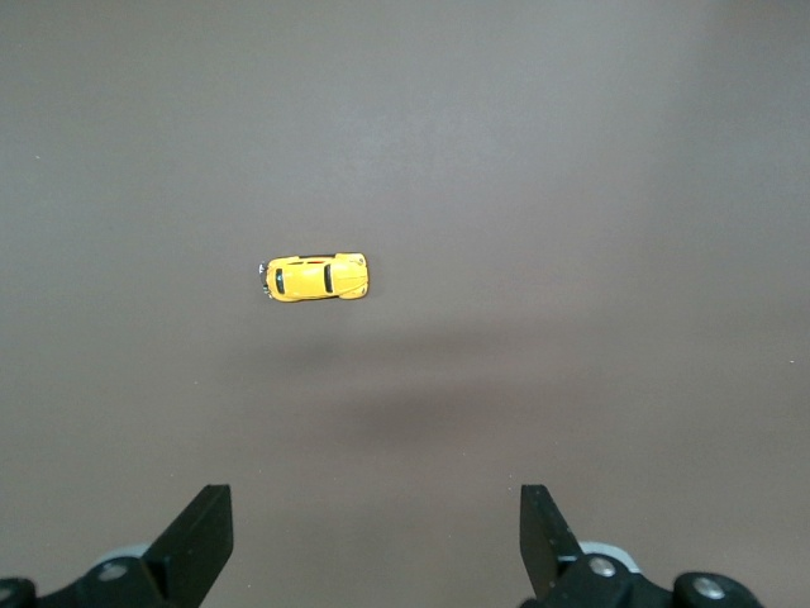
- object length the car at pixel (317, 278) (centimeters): 10.8
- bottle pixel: bottle not found
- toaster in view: no
